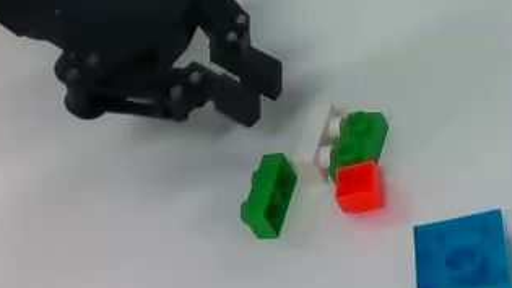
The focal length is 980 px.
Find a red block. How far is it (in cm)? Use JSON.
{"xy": [360, 187], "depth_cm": 37.7}
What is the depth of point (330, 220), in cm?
38.8
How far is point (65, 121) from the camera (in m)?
0.503
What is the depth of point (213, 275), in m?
0.389
